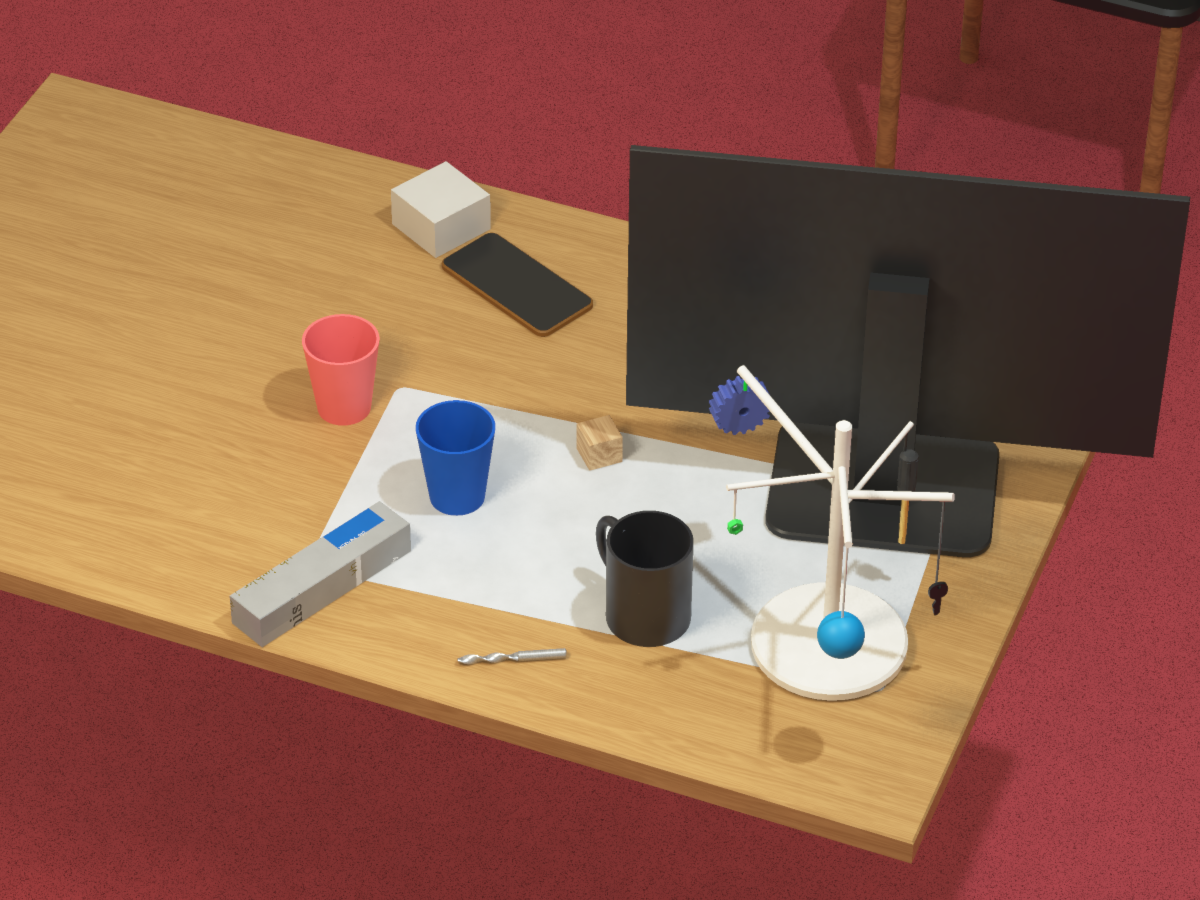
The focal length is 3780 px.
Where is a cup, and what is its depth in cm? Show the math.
Position in the image: (456, 454)
Opposite edges: (450, 400), (472, 511)
Span in pixels = √((472 - 450)² + (511 - 400)²) = 113 px
Physical span ≈ 11.0 cm
Distance from the camera = focal length × physical span / span in pixels = 3780 × 11.0 / 113 = 368.0 cm
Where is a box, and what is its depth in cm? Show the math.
Position in the image: (440, 209)
Opposite edges: (400, 230), (481, 188)
Span in pixels = √((481 - 400)² + (230 - 188)²) = 91 px
Physical span ≈ 9.7 cm
Distance from the camera = focal length × physical span / span in pixels = 3780 × 9.7 / 91 = 402.9 cm
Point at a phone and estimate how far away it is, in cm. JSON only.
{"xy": [517, 284], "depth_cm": 392.5}
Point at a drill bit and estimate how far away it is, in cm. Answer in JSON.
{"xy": [516, 656], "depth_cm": 353.1}
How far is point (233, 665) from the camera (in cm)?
468.9
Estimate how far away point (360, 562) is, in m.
3.591
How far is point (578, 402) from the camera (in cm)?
380.3
